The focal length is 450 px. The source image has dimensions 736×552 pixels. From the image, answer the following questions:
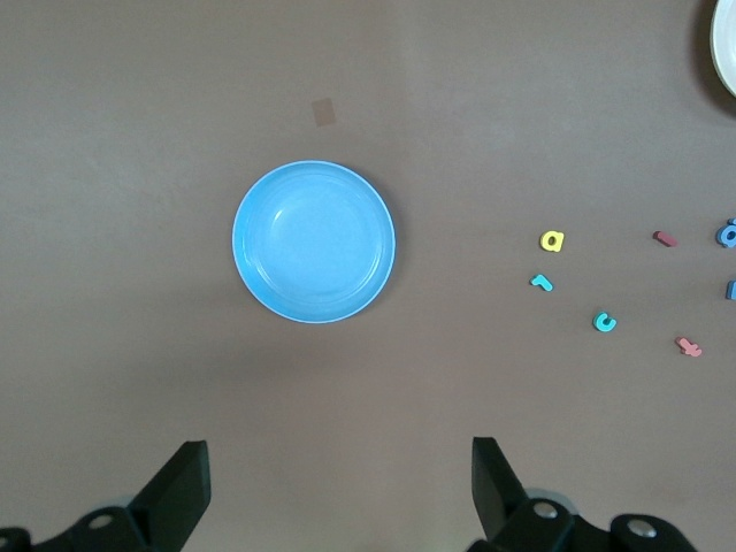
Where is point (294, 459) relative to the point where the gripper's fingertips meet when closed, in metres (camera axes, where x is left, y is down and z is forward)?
(0.097, 0.189, 0.460)

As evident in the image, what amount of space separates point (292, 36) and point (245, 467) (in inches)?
22.37

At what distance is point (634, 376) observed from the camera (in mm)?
587

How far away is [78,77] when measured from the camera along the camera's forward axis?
0.530 meters

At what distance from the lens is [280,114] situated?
1.747 ft

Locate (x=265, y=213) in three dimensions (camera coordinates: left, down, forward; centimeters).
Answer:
(13.1, -8.3, 54.7)

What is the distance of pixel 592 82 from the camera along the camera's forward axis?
51.6cm

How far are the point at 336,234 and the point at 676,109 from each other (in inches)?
16.90

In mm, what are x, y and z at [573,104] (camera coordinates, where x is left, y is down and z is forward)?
(-238, -209, 521)

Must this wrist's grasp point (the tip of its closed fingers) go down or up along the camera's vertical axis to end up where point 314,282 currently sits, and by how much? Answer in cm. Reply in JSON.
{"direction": "up", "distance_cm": 6.1}

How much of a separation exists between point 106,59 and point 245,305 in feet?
1.105

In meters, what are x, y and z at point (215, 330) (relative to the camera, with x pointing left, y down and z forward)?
(0.207, 0.066, 0.590)

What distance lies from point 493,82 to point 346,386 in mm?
423

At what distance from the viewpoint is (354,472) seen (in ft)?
2.055

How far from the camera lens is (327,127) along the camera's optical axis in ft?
1.752

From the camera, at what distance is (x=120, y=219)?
0.563 meters

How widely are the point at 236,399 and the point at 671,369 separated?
1.914 ft

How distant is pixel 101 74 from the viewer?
0.529 meters

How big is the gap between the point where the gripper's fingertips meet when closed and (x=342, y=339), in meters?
0.424

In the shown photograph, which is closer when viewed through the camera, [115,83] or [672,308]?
[115,83]

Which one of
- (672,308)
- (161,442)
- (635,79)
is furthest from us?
(161,442)

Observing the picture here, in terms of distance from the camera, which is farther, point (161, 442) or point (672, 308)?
point (161, 442)

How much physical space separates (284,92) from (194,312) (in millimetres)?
300

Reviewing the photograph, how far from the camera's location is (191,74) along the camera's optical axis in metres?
0.526

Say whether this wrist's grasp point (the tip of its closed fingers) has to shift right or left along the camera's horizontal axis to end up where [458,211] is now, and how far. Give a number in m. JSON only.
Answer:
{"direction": "right", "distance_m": 0.117}

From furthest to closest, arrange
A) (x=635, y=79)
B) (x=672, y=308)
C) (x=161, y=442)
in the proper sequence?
(x=161, y=442) → (x=672, y=308) → (x=635, y=79)

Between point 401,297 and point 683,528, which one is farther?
point 683,528
